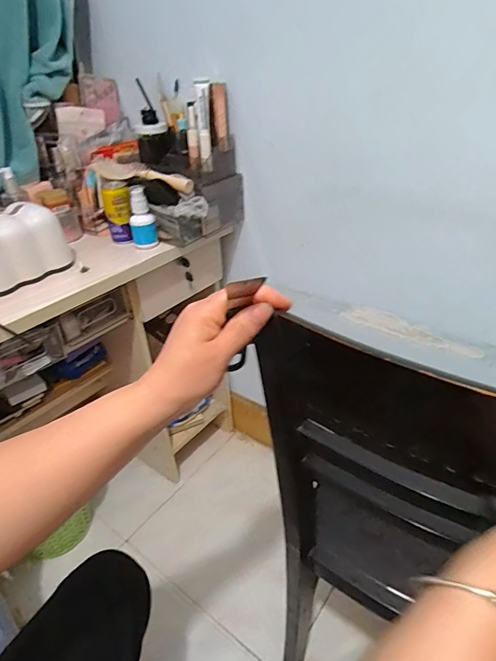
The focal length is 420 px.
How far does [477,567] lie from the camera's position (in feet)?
0.906

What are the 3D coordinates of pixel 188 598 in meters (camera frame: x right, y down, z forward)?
(-0.145, 0.646, 0.964)

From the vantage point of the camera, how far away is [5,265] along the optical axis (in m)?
0.732

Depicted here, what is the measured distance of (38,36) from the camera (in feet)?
2.810

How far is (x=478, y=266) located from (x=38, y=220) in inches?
32.38

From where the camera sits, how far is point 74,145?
0.913 meters

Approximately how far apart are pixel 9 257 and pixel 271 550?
0.889 meters

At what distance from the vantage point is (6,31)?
914 mm

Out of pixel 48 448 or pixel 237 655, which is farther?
pixel 237 655

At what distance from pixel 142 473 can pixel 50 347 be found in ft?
2.054

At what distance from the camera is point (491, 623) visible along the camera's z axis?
0.811 feet

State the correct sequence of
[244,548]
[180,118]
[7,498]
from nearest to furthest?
[7,498]
[180,118]
[244,548]

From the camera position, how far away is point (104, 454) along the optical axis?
30.8cm

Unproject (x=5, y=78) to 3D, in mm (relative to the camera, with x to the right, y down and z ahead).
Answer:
(-475, -491, 826)

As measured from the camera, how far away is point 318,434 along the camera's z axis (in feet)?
1.400

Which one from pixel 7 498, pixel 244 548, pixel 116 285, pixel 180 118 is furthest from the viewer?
pixel 244 548

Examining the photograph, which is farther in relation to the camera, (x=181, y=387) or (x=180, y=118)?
(x=180, y=118)

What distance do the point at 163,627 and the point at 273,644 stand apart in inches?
10.31

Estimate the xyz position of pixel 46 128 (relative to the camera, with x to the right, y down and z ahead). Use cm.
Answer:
(-45.3, -45.1, 94.3)

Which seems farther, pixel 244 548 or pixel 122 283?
pixel 244 548

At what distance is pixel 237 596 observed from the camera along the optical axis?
94.5 centimetres

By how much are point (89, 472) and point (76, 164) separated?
841 millimetres

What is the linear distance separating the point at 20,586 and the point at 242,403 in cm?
77.0
